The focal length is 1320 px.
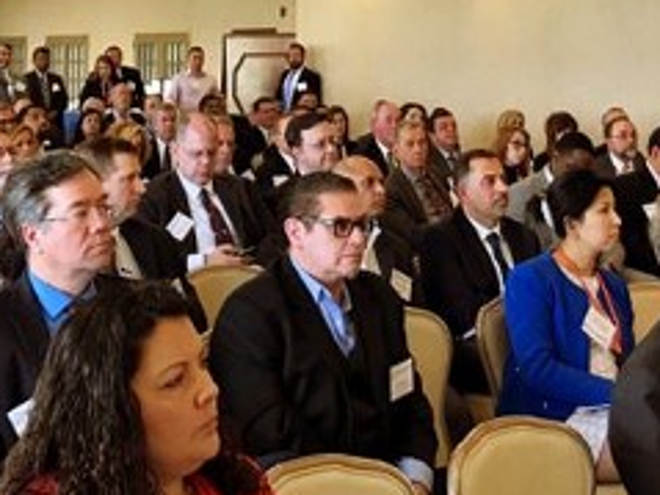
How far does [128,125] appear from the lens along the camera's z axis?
7248 millimetres

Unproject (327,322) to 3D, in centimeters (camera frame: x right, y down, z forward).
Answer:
(-1, 19, 340)

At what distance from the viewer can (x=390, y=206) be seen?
268 inches

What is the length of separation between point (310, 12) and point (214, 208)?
29.6 feet

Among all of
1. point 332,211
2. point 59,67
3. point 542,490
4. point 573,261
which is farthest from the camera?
point 59,67

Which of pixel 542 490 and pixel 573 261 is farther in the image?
pixel 573 261

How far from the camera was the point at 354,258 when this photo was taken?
3.43 m

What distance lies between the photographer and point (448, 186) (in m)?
8.20

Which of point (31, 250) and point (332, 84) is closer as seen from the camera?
point (31, 250)

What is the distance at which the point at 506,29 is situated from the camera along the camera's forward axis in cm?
1235

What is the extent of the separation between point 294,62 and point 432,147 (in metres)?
5.23

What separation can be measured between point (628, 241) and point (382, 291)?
3098mm

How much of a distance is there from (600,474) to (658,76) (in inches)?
308

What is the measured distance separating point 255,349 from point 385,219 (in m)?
2.75

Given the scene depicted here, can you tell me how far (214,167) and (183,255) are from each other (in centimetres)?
95

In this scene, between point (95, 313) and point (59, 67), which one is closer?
point (95, 313)

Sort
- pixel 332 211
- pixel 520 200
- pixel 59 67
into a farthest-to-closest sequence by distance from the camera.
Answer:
pixel 59 67 → pixel 520 200 → pixel 332 211

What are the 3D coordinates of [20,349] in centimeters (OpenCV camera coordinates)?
(-67, 22, 286)

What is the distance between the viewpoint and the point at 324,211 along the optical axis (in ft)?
11.1

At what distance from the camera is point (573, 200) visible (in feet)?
13.2

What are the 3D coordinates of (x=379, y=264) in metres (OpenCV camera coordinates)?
(0.20, 0.07, 5.30)

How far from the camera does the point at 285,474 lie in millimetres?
2395

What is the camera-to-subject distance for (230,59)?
16117 mm
